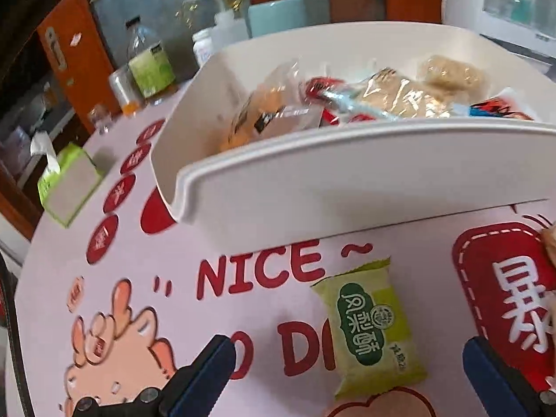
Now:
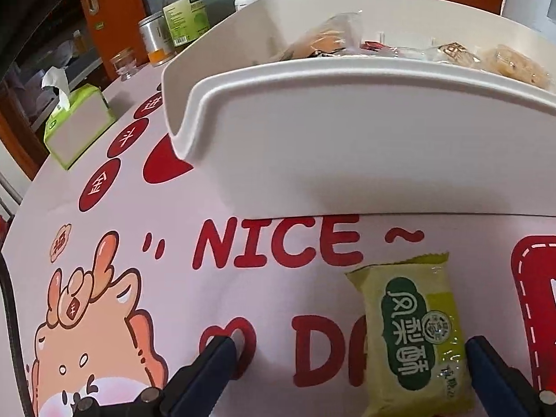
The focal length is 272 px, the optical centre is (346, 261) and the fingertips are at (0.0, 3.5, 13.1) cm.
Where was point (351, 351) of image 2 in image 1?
[323, 344]
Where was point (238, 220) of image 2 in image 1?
[227, 257]
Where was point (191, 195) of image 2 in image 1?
[184, 241]
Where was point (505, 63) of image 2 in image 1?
[437, 74]
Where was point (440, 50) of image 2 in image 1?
[372, 80]
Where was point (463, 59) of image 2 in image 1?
[393, 83]
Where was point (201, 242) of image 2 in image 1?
[200, 278]
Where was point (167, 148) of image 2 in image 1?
[157, 202]
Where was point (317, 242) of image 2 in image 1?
[289, 266]
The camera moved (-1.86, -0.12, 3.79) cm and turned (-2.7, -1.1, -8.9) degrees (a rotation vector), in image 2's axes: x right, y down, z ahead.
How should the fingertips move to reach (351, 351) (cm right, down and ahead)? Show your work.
In image 1: (323, 344)
Lens distortion: small
Without the rotation = (323, 344) rotated by (2.7, 1.1, 8.9) degrees = (317, 326)
Parallax in x = 317 − 351 = -34 px
Pixels from centre = 317 − 346 = -29 px
Depth = (focal length × move right − pixels from centre × move ahead) ÷ parallax = (272 × (-1.86) − (-29) × 3.79) ÷ (-34) = (-505.92 − (-109.91)) ÷ (-34) = -396.01 ÷ (-34) = 11.6 cm
Right of the camera ≈ 0.2 cm
Down from the camera ≈ 4.0 cm
From the fingertips = (right, down, depth) − fingertips = (0.2, 4.0, 11.6) − (0.0, 3.5, 13.1) = (0.2, 0.5, -1.5) cm
Between the fingers? yes
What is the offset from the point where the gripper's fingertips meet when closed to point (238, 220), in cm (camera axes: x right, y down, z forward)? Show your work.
In image 1: (227, 257)
Lens distortion: small
Without the rotation = (227, 257) rotated by (2.7, 1.1, 8.9) degrees = (236, 226)
Parallax in y = 226 − 220 = 6 px, too small to triangulate
Depth ≈ 14.3 cm
Right of the camera ≈ -6.0 cm
Down from the camera ≈ -2.3 cm
From the fingertips = (right, down, depth) − fingertips = (-6.0, -2.3, 14.3) − (0.0, 3.5, 13.1) = (-6.0, -5.8, 1.2) cm
Between the fingers? no
